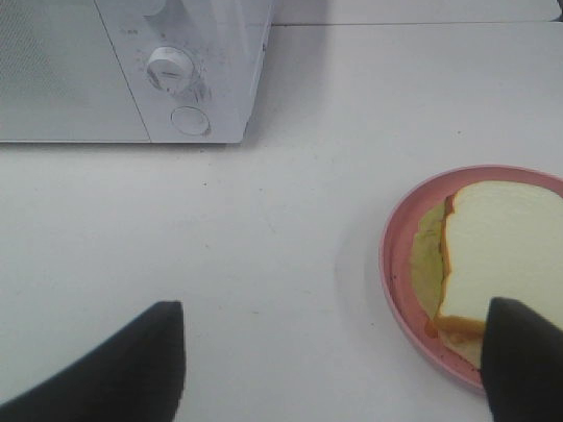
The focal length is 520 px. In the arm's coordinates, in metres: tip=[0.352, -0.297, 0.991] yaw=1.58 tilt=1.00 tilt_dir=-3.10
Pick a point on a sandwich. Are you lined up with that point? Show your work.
Sandwich: at (516, 258)
Spot straight below the gripper: below the image
Error right in the image ≈ 0.128 m
Error up in the image ≈ 0.142 m
Image right, in the arm's axes = (cos(yaw), sin(yaw)) = (cos(1.58), sin(1.58)) = (-0.009, 1.000)
Image up, in the arm's axes = (-sin(yaw), cos(yaw)) = (-1.000, -0.009)
Move = error right × image right + error up × image up = 0.128 × (-0.009, 1.000) + 0.142 × (-1.000, -0.009) = (-0.143, 0.127) m
New position = tip + move = (0.352, -0.297) + (-0.143, 0.127) = (0.209, -0.170) m
Distance to move = √((-0.143)² + 0.127²) = 0.191 m
Lined up (within 0.02 m)? 0.191 ≥ 0.02, so no
